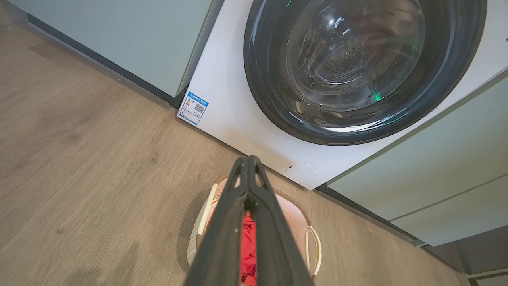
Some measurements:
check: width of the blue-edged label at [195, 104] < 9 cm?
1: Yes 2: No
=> 1
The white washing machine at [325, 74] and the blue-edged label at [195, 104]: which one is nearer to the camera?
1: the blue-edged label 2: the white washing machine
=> 2
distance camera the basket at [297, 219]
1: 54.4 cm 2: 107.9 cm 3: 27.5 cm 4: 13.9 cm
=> 1
